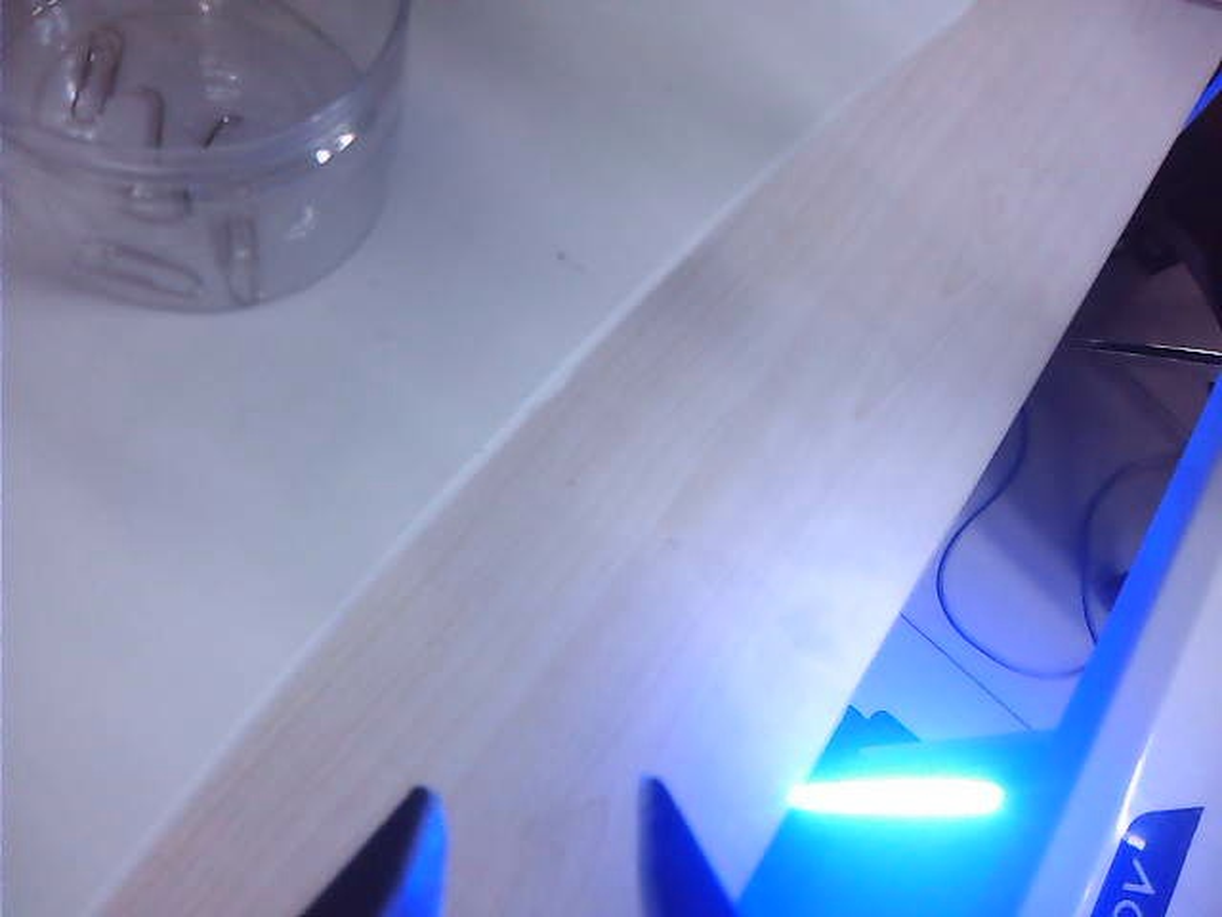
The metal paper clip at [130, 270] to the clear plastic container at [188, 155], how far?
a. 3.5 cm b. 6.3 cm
a
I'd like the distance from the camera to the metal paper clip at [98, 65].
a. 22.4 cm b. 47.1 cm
a
